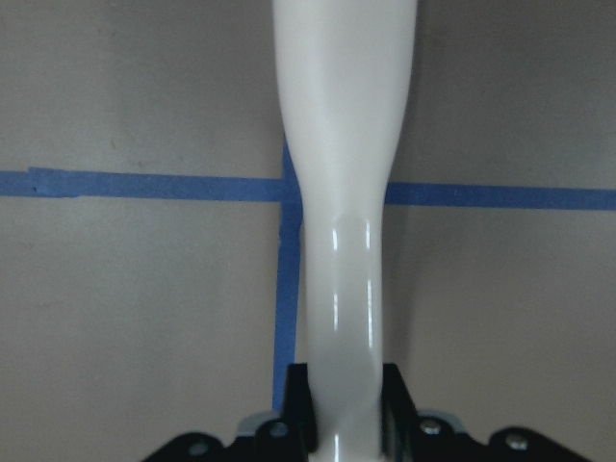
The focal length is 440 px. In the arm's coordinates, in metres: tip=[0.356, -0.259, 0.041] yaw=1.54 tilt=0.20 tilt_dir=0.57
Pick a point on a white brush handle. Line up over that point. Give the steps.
White brush handle: pixel (343, 50)
Going straight down, the gripper lands at: (343, 395)
Error right in the image ≈ -0.003 m
Error up in the image ≈ 0.114 m
Image right, in the arm's axes = (cos(yaw), sin(yaw)) = (cos(1.54), sin(1.54)) = (0.031, 1.000)
Image up, in the arm's axes = (-sin(yaw), cos(yaw)) = (-1.000, 0.031)
Move = error right · image right + error up · image up = -0.003 · (0.031, 1.000) + 0.114 · (-1.000, 0.031) = (-0.114, 0.001) m
New position = tip + move = (0.356, -0.259) + (-0.114, 0.001) = (0.242, -0.258) m
Distance to move = √((-0.114)² + 0.001²) = 0.114 m
Lined up before moving (within 0.02 m)? 0.114 ≥ 0.02, so no
